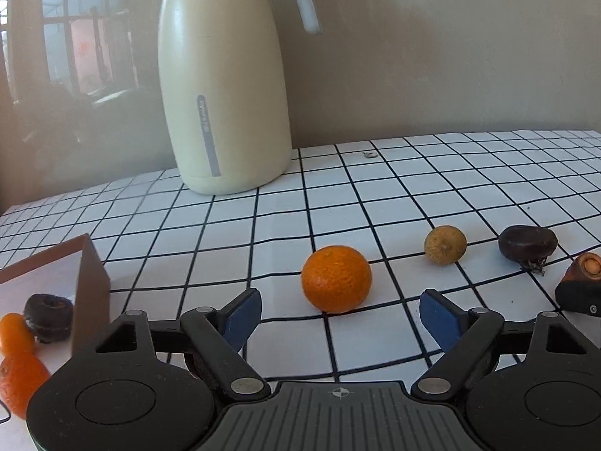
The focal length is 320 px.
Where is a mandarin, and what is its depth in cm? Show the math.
Position in the image: (336, 278)
Opposite edges: (300, 279), (372, 279)
Apparent size = 372 - 300 = 72 px
Physical size ≈ 4.0 cm
Distance from the camera = focal length · physical size / apparent size = 320 · 4.0 / 72 = 17.8 cm
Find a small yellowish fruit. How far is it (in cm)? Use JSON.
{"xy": [444, 245], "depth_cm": 20.0}
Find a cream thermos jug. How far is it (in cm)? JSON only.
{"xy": [226, 68], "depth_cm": 25.3}
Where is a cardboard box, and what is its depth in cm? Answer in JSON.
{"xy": [88, 290], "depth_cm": 15.2}
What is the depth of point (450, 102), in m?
0.441
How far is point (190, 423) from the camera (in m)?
0.046
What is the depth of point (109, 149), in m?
0.384
